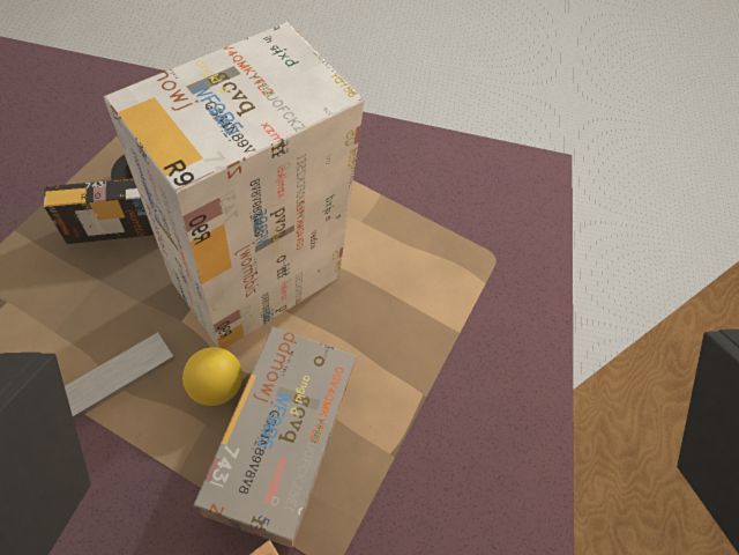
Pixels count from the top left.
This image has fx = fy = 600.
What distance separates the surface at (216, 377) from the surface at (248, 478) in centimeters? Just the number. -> 7.2
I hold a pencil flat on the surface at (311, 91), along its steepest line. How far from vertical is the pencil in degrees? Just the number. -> 90
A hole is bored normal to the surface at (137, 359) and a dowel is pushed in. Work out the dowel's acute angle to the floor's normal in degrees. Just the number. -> 0
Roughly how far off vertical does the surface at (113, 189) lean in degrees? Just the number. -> 90
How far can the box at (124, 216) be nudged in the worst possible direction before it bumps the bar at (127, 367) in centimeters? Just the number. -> 8.9
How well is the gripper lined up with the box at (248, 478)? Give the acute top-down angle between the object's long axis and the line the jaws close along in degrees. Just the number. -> 71
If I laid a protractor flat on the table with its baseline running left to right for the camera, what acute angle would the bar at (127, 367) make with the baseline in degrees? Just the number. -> 38
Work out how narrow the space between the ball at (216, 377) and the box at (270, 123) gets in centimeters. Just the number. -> 0.6
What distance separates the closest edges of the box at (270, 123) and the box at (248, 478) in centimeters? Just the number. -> 2.3
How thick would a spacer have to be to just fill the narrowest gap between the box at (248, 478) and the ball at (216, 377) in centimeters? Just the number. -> 0.9
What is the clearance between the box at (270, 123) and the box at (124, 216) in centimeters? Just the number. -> 3.3
